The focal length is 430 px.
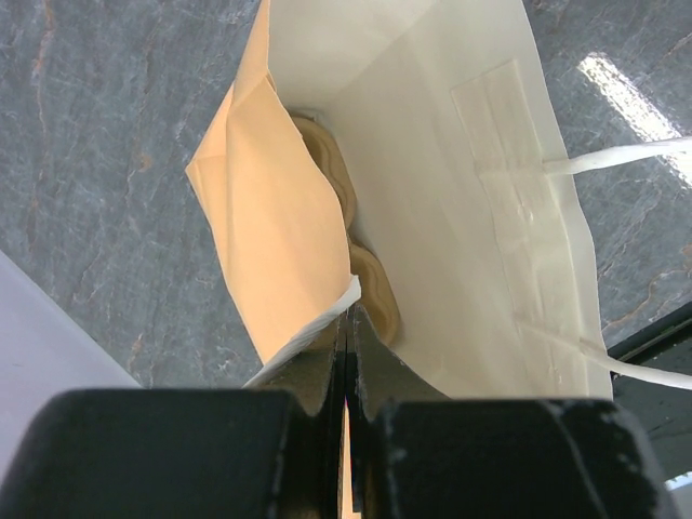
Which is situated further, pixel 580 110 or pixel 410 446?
pixel 580 110

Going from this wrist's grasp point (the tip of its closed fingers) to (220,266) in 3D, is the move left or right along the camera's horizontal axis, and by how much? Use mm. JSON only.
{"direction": "left", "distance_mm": 141}

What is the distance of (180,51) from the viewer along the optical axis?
388mm

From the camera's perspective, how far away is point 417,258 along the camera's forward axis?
38.9 cm

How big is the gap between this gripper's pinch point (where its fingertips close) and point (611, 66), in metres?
0.289

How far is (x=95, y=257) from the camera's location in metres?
0.506

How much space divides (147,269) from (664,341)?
52.3cm

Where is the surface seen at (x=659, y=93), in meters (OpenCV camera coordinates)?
(0.219, -0.119, 0.299)

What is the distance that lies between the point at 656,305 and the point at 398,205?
23.0cm

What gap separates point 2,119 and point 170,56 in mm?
241

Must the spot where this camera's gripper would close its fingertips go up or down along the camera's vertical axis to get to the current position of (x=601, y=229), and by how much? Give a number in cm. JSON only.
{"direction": "up", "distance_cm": 4.4}

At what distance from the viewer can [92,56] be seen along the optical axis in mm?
415

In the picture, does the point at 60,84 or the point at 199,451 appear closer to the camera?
the point at 199,451

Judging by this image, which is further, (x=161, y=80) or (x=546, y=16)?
(x=161, y=80)

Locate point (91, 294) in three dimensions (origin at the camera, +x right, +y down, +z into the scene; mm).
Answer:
(-329, 42, 530)

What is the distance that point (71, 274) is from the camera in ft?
1.729

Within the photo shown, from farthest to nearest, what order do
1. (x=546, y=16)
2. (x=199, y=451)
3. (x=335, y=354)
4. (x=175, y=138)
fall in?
(x=175, y=138) → (x=546, y=16) → (x=335, y=354) → (x=199, y=451)

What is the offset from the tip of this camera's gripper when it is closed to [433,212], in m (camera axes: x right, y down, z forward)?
(0.073, -0.061, 0.224)

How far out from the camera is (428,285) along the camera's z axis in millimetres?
393

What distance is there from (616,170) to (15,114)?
1.976ft

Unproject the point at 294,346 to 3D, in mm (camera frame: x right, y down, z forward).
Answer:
(-14, 21, 103)

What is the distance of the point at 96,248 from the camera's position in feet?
1.640

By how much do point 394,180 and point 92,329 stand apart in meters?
0.447

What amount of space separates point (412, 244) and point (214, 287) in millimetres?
228

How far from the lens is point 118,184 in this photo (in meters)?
0.460

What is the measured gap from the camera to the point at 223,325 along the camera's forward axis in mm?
486

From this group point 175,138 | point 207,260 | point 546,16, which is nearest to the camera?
point 546,16
